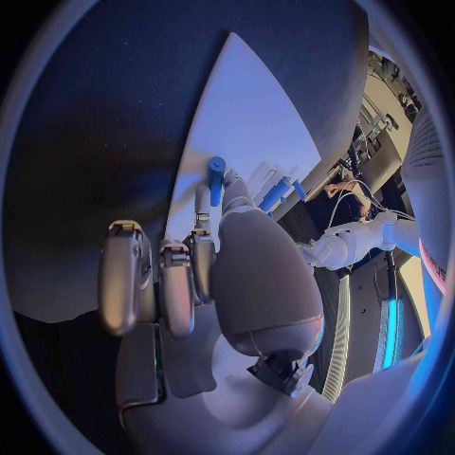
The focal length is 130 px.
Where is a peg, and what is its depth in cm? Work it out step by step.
Location: (215, 181)
Edges: (214, 206), (217, 157)
Apparent size = √((217 − 214)² + (206 − 157)²) = 49 px
Actual size ≈ 4.7 cm
Depth = focal length × actual size ÷ apparent size = 130 × 4.7 ÷ 49 = 12.5 cm
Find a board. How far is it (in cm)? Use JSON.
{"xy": [257, 124], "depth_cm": 9.9}
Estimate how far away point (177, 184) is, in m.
0.105
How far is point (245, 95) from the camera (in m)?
0.072
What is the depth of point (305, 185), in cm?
43.5
